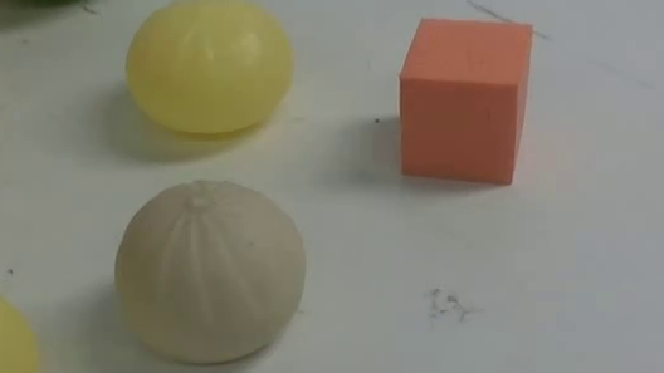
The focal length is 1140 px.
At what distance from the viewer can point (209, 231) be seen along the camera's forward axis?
0.286 meters

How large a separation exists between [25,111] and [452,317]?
0.185 m

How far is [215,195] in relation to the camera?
0.295 meters

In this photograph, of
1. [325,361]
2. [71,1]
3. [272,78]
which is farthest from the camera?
[71,1]

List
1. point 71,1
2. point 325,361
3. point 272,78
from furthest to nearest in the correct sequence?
point 71,1 → point 272,78 → point 325,361

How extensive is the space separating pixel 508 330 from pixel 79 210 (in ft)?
0.473

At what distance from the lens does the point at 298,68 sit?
1.389ft

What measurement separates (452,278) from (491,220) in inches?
1.10

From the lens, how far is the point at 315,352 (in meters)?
0.307

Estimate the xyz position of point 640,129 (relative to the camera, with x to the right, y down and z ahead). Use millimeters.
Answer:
(100, -18, 378)

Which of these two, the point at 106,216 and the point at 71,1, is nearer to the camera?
the point at 106,216

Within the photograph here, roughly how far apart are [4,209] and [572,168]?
18.2cm

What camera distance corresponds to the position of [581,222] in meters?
0.343

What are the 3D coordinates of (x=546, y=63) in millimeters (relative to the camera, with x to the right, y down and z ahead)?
(75, -43, 413)

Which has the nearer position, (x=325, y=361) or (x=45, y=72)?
(x=325, y=361)

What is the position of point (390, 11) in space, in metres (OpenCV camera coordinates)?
(0.022, -0.067, 0.450)

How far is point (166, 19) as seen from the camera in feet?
1.234

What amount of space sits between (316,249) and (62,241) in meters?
0.080

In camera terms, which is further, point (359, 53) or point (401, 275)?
point (359, 53)

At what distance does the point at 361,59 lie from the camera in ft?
1.394

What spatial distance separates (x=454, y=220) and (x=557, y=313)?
4.8 centimetres

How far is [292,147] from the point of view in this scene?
384 mm

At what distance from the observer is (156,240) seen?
0.288m
